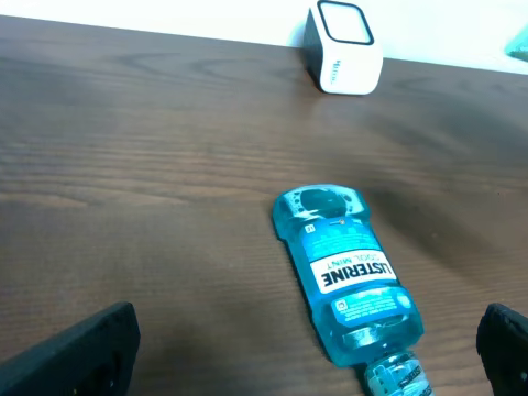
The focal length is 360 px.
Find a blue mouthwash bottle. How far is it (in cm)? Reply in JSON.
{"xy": [365, 317], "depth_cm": 21.1}
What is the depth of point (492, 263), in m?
0.32
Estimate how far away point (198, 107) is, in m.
0.40
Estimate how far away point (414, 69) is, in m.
0.63
